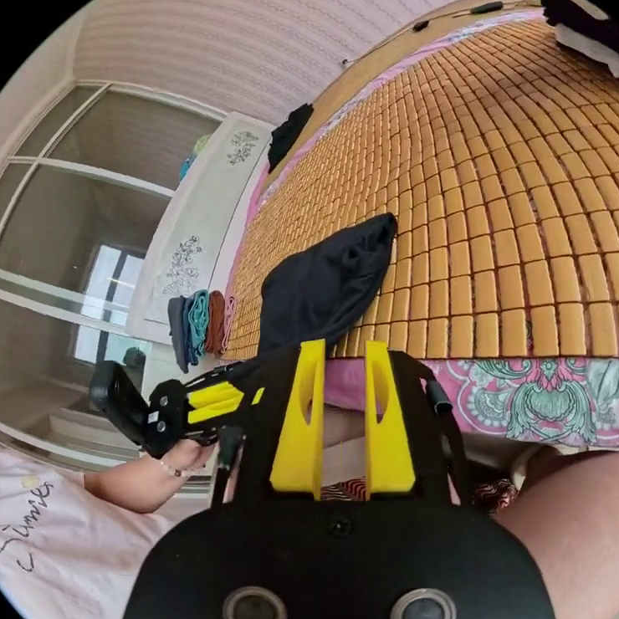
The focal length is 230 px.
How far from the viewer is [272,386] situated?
8.6 cm

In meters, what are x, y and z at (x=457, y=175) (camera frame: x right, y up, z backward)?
(0.156, 0.155, -0.204)

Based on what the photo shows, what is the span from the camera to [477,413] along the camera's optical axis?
14.5 centimetres

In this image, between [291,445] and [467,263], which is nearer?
[291,445]

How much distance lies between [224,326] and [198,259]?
0.499 metres

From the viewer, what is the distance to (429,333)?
194mm

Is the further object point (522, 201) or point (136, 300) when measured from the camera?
point (136, 300)

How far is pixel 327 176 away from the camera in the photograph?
1.651ft

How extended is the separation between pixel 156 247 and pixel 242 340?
32.76 inches

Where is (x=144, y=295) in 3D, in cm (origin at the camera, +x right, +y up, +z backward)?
(-81.1, 8.9, -100.9)

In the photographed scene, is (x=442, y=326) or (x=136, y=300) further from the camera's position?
(x=136, y=300)

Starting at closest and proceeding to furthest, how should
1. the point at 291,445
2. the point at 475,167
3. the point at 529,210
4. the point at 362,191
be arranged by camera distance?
the point at 291,445 → the point at 529,210 → the point at 475,167 → the point at 362,191

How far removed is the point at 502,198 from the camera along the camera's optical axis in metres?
0.156

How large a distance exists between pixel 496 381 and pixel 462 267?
0.105m

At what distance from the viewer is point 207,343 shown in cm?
81.4

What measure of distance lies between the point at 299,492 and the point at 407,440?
36 millimetres

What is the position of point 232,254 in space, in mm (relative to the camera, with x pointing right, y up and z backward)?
(-415, 295, -1219)

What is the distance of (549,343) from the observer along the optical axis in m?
0.104

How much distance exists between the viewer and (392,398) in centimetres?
7.5

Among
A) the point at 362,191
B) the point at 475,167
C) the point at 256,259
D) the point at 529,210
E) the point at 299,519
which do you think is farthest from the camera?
the point at 256,259

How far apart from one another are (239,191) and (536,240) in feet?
4.757

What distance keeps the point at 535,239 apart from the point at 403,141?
0.271 metres

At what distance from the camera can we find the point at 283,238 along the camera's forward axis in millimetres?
605
